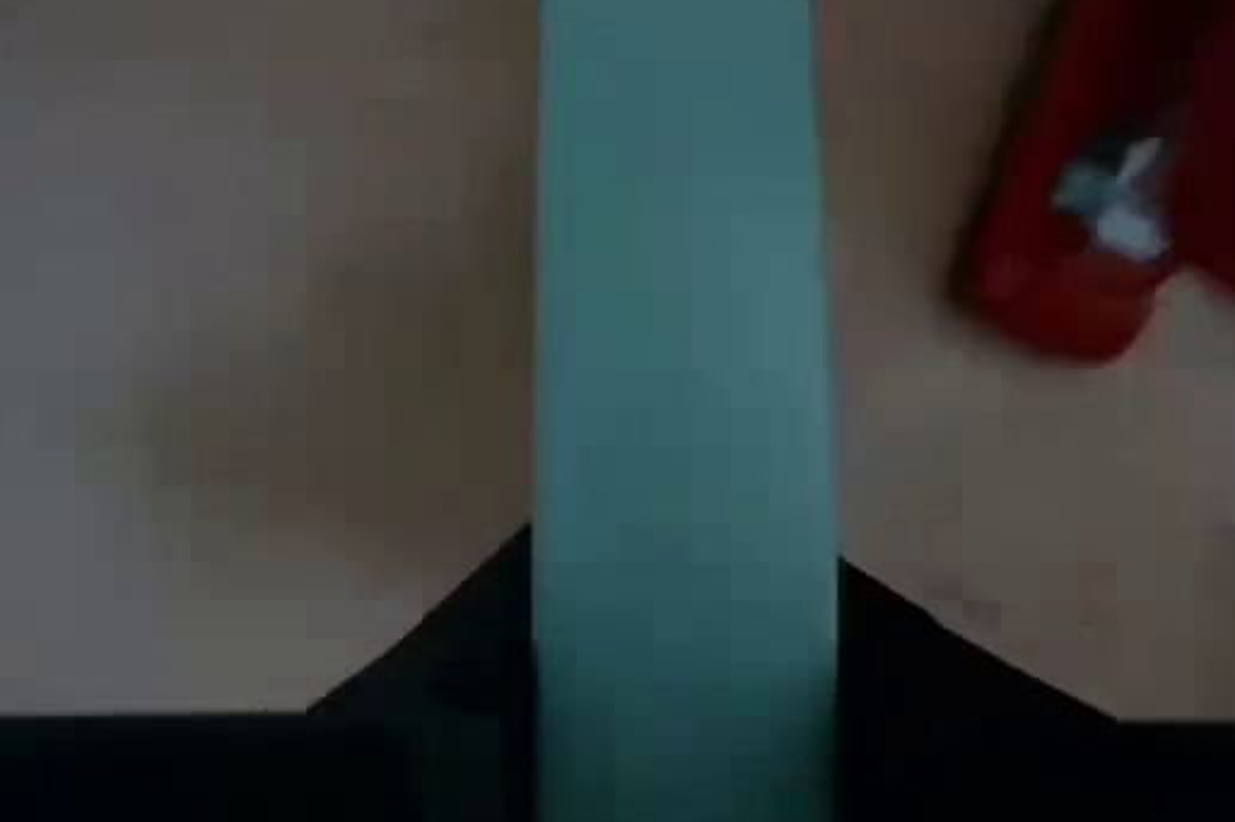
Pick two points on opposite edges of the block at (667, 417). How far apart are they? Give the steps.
Physical size ~ 2.6 cm
Edge pixels: (539, 417), (830, 417)
Size in the image = 830 - 539 = 291 px
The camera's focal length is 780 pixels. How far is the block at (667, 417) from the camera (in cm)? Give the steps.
Depth = focal length * physical size / size in the image = 780 * 2.6 / 291 = 7.0 cm
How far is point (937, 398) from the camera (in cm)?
14.6
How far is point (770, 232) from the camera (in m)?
0.072
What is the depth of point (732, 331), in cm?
7.0
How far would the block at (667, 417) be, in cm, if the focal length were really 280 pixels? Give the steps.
Depth = focal length * physical size / size in the image = 280 * 2.6 / 291 = 2.5 cm
